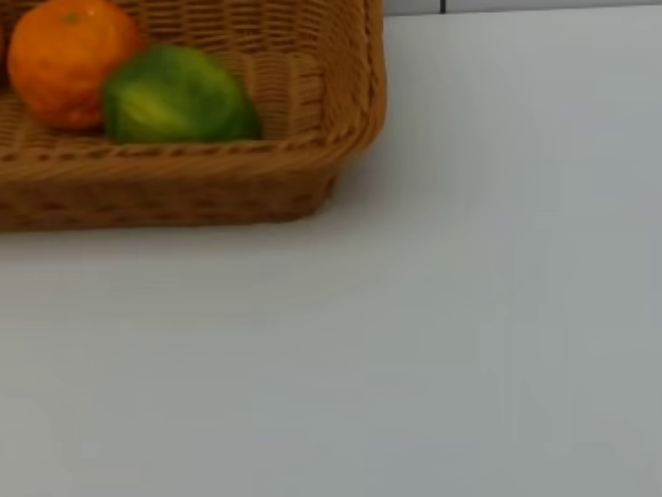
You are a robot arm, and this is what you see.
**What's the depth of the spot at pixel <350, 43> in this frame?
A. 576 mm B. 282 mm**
A

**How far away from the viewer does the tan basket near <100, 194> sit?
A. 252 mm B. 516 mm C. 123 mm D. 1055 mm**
B

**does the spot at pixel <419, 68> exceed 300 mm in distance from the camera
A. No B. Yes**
B

